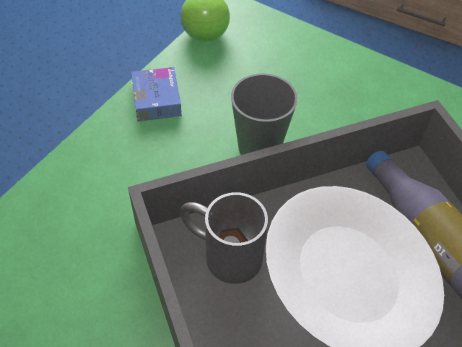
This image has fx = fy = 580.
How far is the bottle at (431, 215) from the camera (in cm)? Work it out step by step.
True size ≈ 4.7 cm
Edge pixels: (415, 227), (450, 203)
Apparent size = sqrt((450 - 415)^2 + (227 - 203)^2) = 42 px
Distance = focal length * true size / apparent size = 580 * 4.7 / 42 = 64.9 cm
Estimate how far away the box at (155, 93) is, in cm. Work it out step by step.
True size ≈ 5.9 cm
Edge pixels: (134, 96), (177, 91)
Apparent size = sqrt((177 - 134)^2 + (96 - 91)^2) = 43 px
Distance = focal length * true size / apparent size = 580 * 5.9 / 43 = 79.6 cm
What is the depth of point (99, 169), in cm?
75.3
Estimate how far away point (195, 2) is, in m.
0.857
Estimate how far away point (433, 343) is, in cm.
61.9
